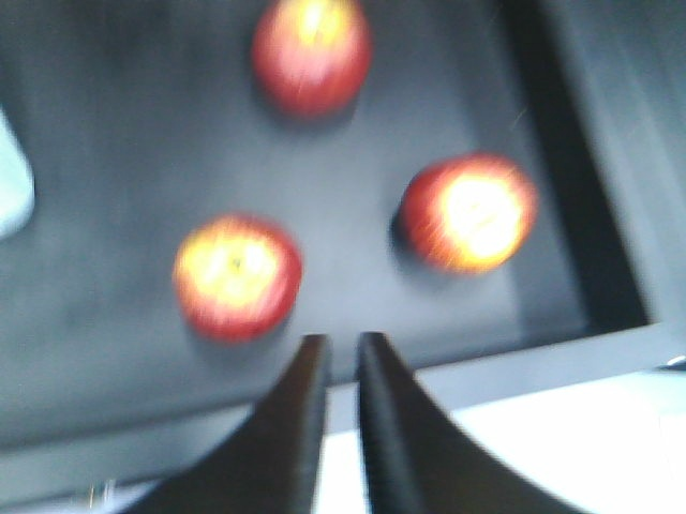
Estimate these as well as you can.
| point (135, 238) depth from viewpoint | 13.7 inches |
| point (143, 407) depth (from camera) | 13.0 inches |
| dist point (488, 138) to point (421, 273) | 4.3 inches |
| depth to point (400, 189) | 14.4 inches |
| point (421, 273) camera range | 14.0 inches |
